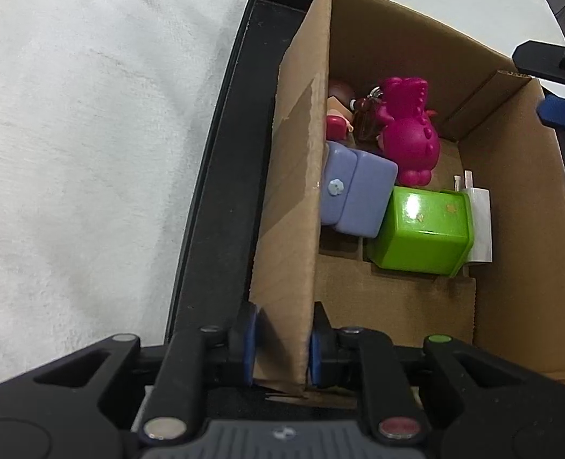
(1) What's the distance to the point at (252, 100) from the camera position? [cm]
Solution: 23.5 centimeters
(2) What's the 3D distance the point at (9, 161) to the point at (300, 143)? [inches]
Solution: 6.2 inches
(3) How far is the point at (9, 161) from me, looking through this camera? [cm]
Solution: 17.9 centimeters
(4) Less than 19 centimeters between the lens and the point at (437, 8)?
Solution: no
